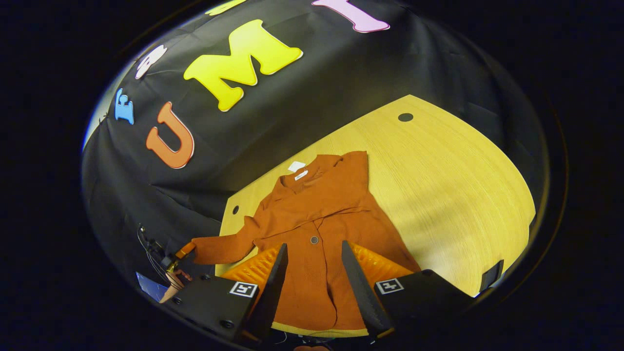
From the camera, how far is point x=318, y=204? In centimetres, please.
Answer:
around 41.1 centimeters
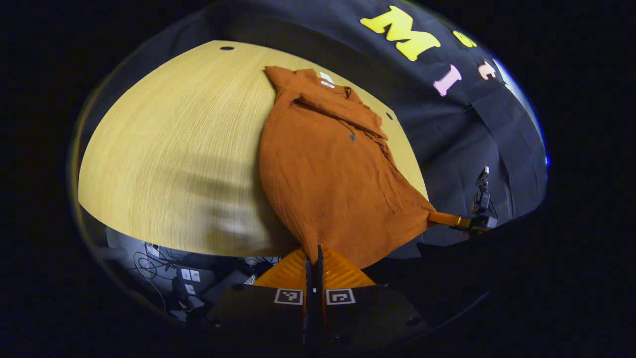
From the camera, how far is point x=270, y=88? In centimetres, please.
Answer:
around 29.8 centimeters
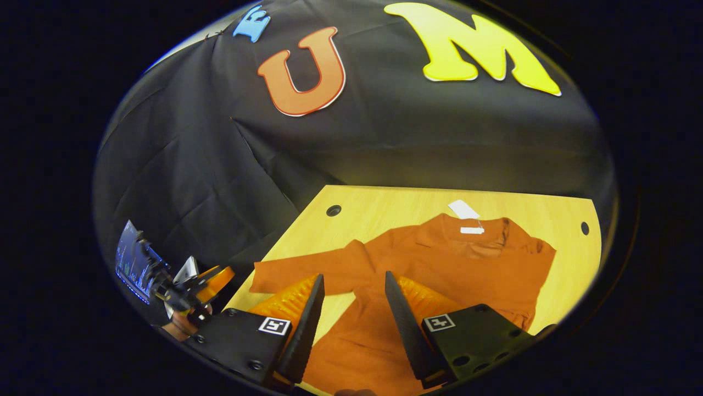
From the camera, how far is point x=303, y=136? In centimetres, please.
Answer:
around 47.3 centimeters
